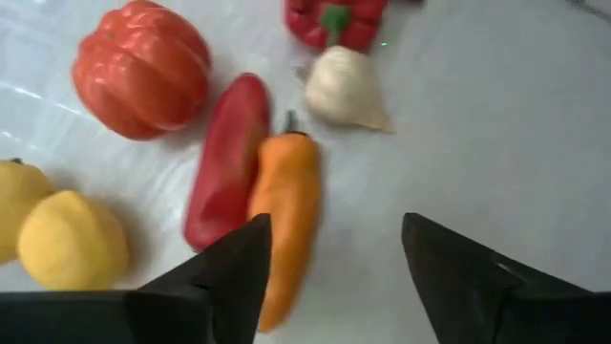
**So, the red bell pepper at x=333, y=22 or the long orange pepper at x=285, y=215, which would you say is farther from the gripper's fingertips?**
red bell pepper

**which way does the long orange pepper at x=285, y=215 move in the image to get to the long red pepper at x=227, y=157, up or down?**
up

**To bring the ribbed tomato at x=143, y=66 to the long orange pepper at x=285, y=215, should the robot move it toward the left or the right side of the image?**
right

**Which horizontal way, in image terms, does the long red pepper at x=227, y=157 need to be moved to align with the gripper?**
right

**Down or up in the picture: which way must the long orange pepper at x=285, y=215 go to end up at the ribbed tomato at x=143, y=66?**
up

